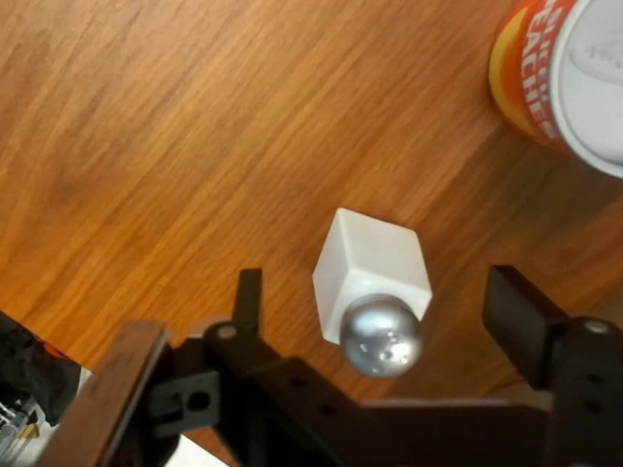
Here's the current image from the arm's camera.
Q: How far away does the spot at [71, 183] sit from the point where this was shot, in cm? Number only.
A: 21.1
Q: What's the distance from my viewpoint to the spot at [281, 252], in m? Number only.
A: 0.217
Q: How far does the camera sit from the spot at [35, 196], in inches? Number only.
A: 8.4
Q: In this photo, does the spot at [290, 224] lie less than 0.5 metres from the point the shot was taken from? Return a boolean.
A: true
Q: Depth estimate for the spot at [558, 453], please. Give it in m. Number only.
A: 0.075
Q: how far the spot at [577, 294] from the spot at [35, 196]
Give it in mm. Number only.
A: 239
